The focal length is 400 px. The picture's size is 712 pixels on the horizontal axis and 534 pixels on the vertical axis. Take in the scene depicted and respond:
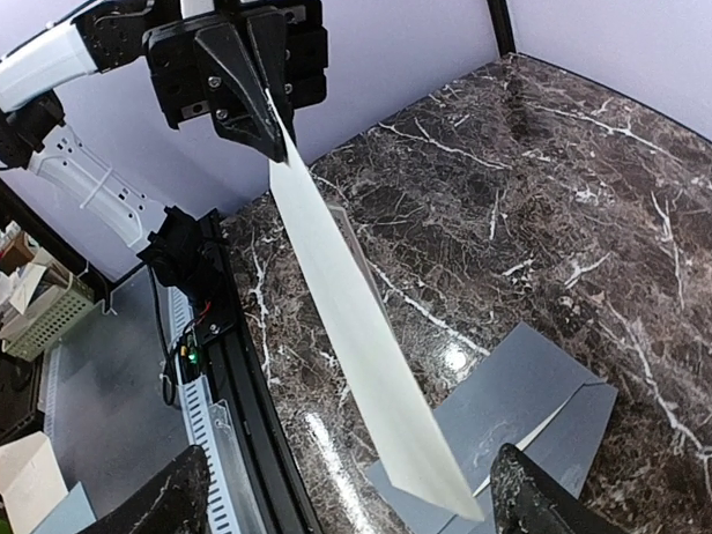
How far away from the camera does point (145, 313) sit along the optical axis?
62.4cm

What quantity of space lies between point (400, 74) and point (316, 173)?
266 mm

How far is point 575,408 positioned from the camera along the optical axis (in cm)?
30.7

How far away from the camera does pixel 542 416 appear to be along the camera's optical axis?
31.4cm

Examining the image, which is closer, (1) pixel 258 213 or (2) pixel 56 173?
(2) pixel 56 173

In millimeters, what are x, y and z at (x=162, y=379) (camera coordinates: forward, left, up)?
(502, 275, -160)

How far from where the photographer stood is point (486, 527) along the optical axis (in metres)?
0.271

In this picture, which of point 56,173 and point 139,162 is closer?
point 56,173

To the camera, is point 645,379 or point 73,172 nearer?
point 645,379

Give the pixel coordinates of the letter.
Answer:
(353, 326)

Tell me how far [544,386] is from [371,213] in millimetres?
338

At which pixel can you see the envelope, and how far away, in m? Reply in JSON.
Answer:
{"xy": [527, 388], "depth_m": 0.336}

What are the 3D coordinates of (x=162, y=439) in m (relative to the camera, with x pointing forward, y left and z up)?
(0.449, 0.256, -0.230)

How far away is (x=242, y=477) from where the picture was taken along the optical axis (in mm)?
381

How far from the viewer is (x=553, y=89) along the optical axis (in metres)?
0.594

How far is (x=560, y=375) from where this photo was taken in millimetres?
331

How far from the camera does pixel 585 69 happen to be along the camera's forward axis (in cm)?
59.4

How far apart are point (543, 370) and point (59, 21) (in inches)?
21.86

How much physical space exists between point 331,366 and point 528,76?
0.625 meters
